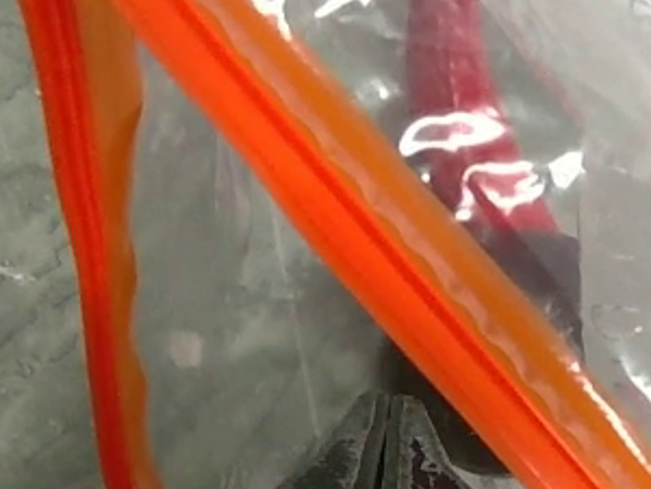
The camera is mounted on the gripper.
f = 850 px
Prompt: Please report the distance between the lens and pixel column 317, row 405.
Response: 16.1 centimeters.

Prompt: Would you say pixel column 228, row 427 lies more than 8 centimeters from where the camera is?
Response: Yes.

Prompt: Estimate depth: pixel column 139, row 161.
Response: 15.0 centimeters.

